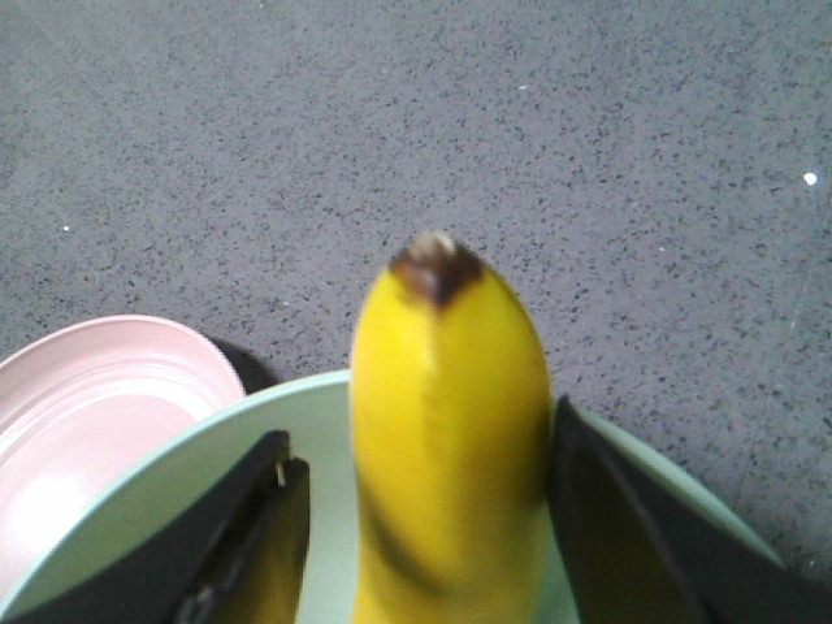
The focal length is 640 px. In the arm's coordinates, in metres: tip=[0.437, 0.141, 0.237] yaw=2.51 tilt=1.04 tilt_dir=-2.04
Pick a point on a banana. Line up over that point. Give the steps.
Banana: at (449, 430)
Where the gripper would land: (428, 472)
Gap right in the image ≈ 0.007 m
Gap up in the image ≈ 0.002 m
Image right, in the arm's axes = (cos(yaw), sin(yaw)) = (cos(2.51), sin(2.51)) = (-0.807, 0.590)
Image up, in the arm's axes = (-sin(yaw), cos(yaw)) = (-0.590, -0.807)
Move = gap right * image right + gap up * image up = 0.007 * (-0.807, 0.590) + 0.002 * (-0.590, -0.807) = (-0.007, 0.003) m
Target = tip + move = (0.437, 0.141) + (-0.007, 0.003) = (0.430, 0.144) m
Distance to move = sqrt((-0.007)^2 + 0.003^2) = 0.008 m
Lined up already (within 0.02 m)? 0.008 < 0.02, so yes
